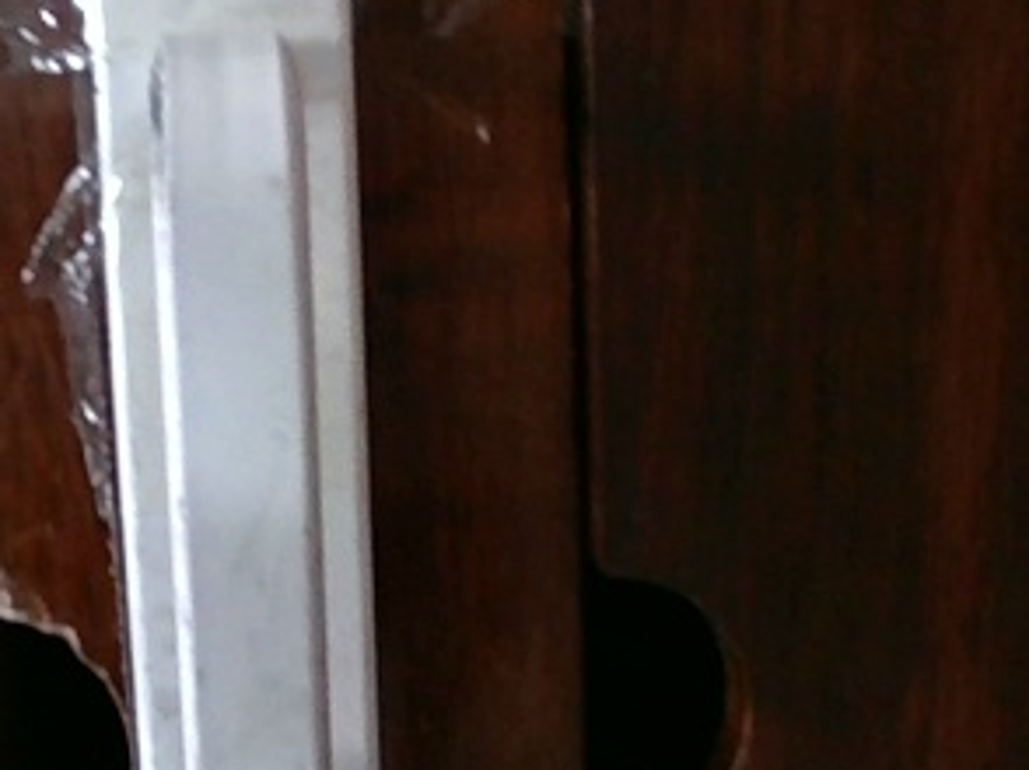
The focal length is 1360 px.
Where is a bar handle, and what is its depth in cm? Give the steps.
Pixel: (243, 516)
Edges: (119, 536), (367, 527)
Size in pixels = √((367 − 119)² + (536 − 527)²) = 248 px
Physical size ≈ 2.8 cm
Depth = focal length × physical size ÷ size in pixels = 1360 × 2.8 ÷ 248 = 15.4 cm
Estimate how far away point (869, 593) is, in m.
0.180
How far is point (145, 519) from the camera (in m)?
0.153
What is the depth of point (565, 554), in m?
0.175
